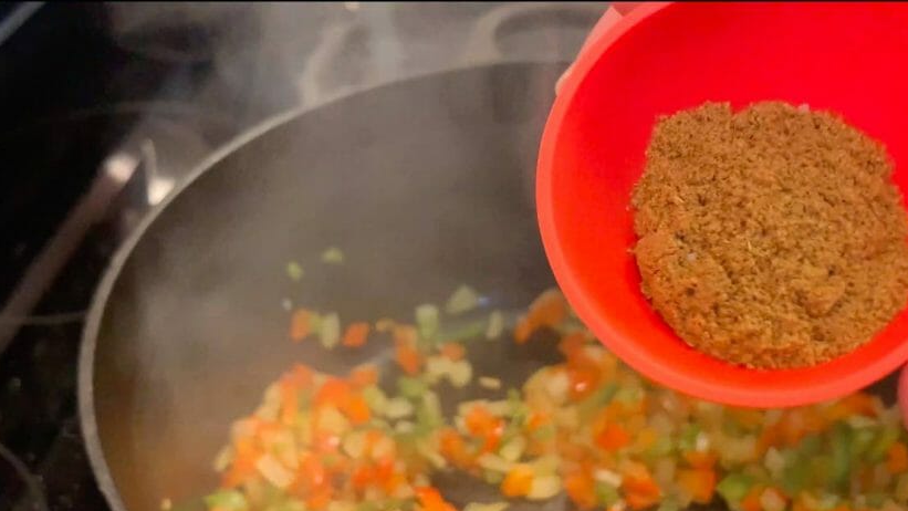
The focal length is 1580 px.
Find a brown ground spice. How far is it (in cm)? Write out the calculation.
Location: (770, 233)
Opposite edges: (647, 163), (901, 308)
Size in pixels = sqrt((901 - 647)^2 + (308 - 163)^2) = 292 px
Physical size ≈ 3.9 cm
Distance from the camera = focal length * physical size / size in pixels = 1580 * 3.9 / 292 = 21.1 cm
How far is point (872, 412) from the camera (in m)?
0.283
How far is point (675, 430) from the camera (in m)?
0.286
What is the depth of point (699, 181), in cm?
21.2
